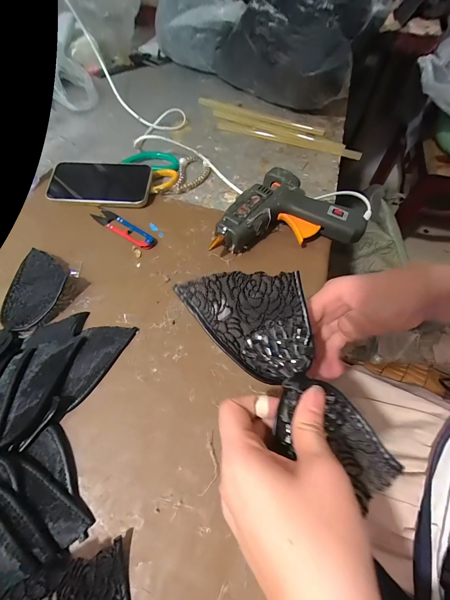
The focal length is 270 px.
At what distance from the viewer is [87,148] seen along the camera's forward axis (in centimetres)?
49.0

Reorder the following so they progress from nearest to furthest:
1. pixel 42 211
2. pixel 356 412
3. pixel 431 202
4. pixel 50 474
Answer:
1. pixel 356 412
2. pixel 50 474
3. pixel 42 211
4. pixel 431 202

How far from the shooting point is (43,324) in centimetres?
31.1

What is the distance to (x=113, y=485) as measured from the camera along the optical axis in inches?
9.39

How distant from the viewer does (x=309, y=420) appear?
0.18 m

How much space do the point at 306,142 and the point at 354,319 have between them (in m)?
0.43

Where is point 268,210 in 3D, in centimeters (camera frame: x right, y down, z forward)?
(5.7, -11.7, 35.3)

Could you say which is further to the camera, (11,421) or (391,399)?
(391,399)

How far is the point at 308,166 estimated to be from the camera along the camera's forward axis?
0.47m

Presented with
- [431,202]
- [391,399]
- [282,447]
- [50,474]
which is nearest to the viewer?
[282,447]

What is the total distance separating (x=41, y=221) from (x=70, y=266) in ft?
0.32

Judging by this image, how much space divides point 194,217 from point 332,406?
1.017 ft

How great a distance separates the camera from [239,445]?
0.533 ft

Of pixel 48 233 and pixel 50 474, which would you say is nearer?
pixel 50 474

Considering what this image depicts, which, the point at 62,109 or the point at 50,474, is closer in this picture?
the point at 50,474

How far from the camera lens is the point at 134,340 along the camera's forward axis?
1.004 ft

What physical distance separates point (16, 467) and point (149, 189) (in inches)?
14.71

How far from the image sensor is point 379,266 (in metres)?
0.90

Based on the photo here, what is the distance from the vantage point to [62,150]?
487 mm

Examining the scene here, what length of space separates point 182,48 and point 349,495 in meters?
0.81

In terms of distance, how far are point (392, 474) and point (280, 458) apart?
0.277 feet

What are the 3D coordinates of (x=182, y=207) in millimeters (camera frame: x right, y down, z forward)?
(-65, -141, 415)

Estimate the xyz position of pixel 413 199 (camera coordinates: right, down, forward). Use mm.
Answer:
(665, -355, 954)
